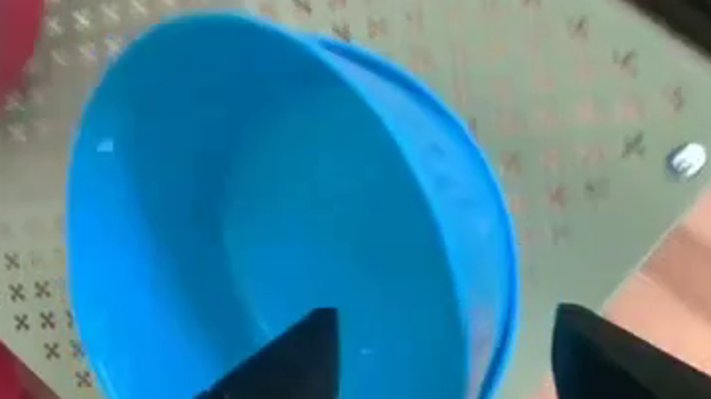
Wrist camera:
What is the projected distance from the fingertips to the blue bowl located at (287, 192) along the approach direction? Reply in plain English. About 8.8 cm.
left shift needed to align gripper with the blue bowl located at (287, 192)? yes
